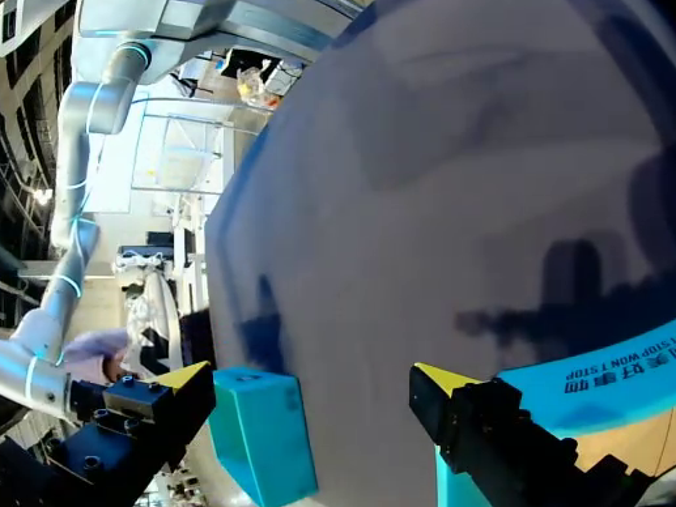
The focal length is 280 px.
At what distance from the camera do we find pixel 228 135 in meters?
3.11

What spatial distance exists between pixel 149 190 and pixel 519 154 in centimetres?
234.4

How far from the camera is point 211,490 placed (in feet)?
15.02

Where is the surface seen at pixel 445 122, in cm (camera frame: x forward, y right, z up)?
(29.9, 13.6, 16.3)

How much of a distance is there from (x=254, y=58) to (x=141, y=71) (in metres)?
2.12

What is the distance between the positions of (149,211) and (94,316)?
2.91 m

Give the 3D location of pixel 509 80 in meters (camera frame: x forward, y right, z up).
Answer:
(0.226, 0.202, 0.199)

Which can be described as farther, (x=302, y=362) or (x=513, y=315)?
(x=302, y=362)

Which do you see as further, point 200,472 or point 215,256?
point 200,472

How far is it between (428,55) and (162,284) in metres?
0.59

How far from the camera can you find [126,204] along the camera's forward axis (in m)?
1.64

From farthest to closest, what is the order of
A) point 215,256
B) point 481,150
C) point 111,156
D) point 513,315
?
point 111,156
point 215,256
point 481,150
point 513,315

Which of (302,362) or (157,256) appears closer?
(302,362)

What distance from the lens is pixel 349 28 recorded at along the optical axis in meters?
0.43

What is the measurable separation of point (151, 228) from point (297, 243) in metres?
4.84

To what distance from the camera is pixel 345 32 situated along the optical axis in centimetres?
43.9

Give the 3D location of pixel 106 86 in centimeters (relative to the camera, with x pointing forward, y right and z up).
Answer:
(36.0, -49.4, 38.1)

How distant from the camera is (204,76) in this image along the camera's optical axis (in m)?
2.38

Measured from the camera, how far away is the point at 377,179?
0.39m

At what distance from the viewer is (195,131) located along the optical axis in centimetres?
310.0

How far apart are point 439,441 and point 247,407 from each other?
0.47 meters

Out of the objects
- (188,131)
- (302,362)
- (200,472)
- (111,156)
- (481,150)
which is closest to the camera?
(481,150)

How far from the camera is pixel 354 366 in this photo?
0.41 metres
